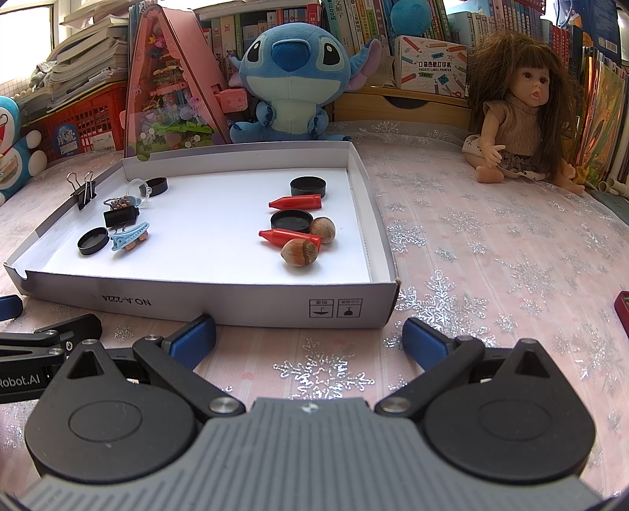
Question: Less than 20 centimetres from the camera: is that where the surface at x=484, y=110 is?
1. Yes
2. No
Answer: 2

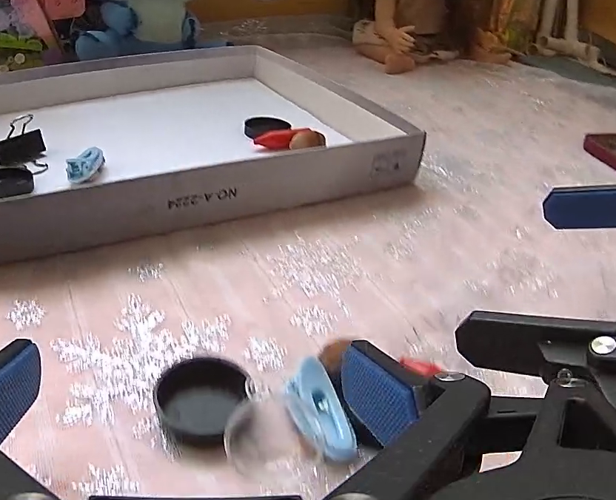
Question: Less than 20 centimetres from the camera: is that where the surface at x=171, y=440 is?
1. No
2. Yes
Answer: 2

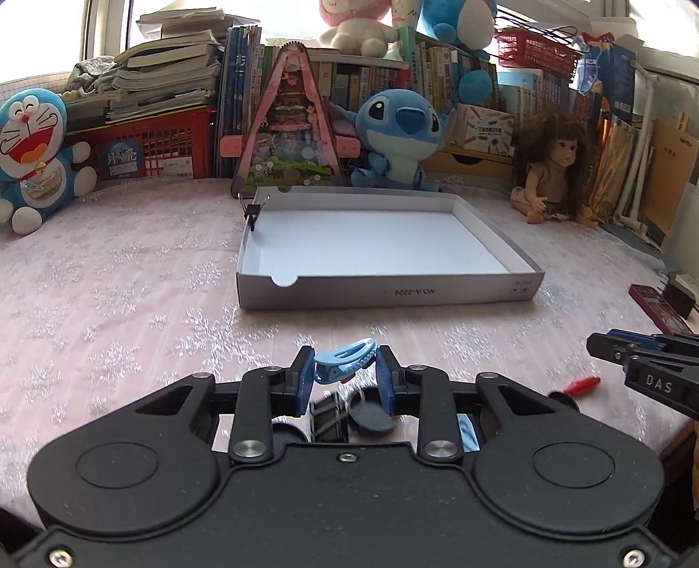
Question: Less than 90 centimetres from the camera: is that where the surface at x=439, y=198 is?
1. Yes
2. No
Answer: 1

